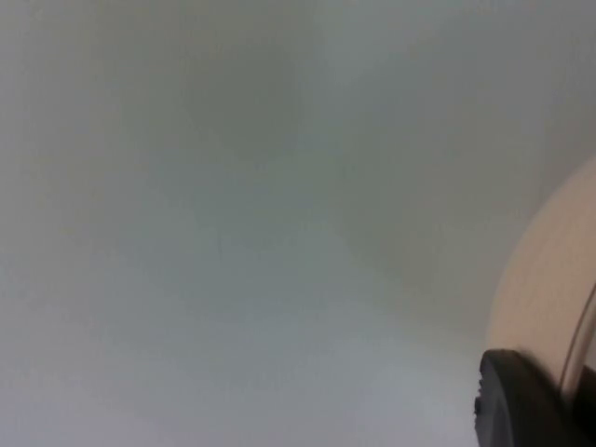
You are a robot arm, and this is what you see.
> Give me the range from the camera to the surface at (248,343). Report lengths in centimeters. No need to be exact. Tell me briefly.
About 23 centimetres from the camera.
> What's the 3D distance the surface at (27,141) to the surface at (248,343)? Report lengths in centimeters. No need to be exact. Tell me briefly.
Best guess: 12 centimetres.
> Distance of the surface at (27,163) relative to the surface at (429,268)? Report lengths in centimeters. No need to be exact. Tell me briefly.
Roughly 16 centimetres.
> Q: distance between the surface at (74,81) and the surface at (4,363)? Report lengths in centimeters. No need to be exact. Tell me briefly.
About 12 centimetres.
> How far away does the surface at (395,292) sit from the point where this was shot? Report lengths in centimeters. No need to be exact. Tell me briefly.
Roughly 23 centimetres.
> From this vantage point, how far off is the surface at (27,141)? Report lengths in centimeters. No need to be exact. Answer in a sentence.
It's about 23 centimetres away.
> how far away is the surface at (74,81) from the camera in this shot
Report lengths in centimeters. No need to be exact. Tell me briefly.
Somewhere near 22 centimetres.
